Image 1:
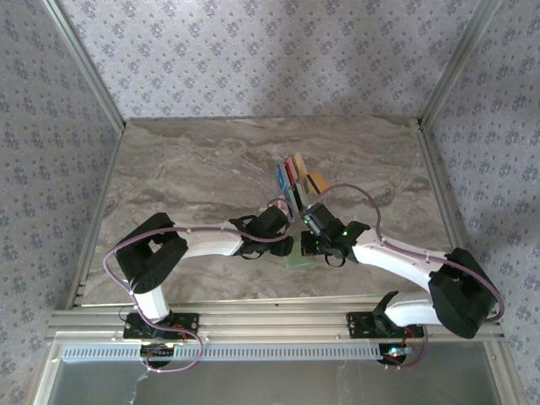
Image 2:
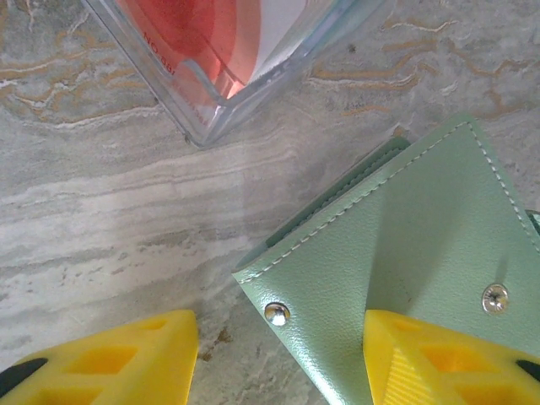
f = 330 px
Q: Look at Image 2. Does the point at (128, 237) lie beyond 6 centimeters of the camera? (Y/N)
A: Y.
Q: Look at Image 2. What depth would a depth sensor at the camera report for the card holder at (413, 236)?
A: 9.2 centimeters.
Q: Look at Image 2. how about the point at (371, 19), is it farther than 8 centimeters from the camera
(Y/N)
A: Y.
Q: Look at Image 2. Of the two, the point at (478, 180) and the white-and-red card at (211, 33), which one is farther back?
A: The point at (478, 180).
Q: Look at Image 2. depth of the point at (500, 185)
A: 9.8 centimeters.
